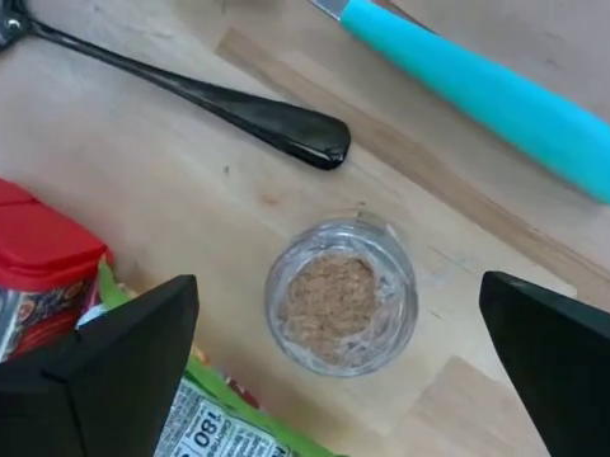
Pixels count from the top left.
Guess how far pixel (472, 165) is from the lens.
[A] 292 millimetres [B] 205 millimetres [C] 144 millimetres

C

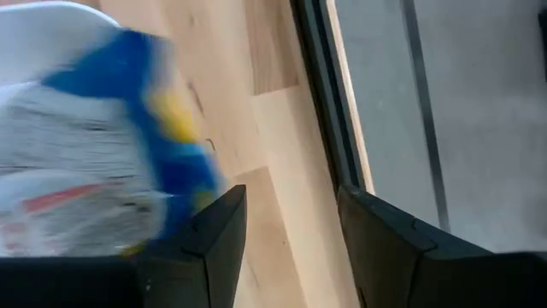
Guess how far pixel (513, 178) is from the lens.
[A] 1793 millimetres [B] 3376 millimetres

A

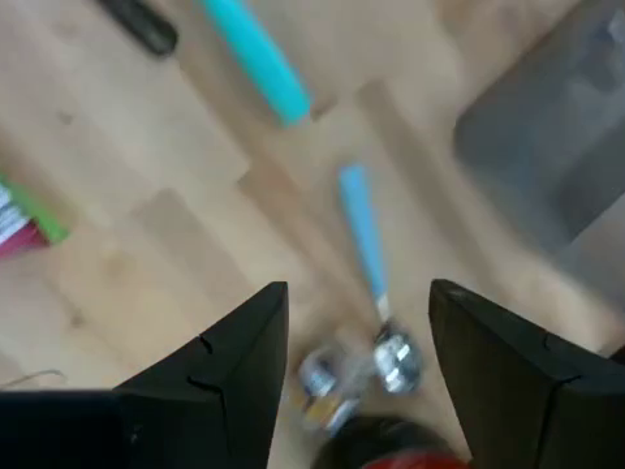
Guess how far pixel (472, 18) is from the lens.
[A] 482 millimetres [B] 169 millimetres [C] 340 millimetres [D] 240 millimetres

D

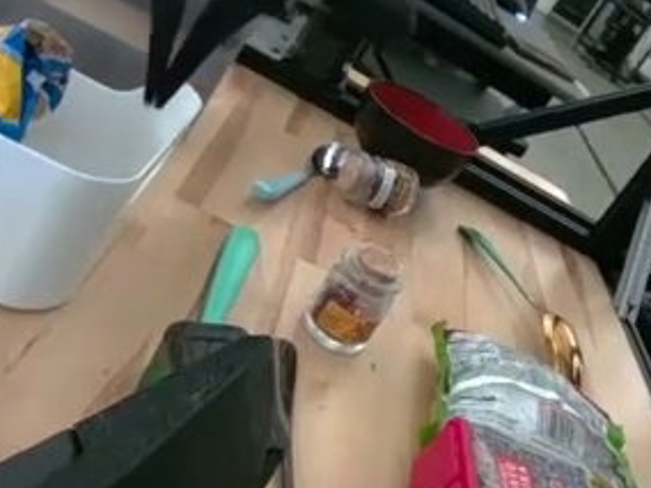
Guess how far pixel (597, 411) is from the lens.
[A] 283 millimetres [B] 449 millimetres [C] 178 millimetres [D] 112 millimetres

B

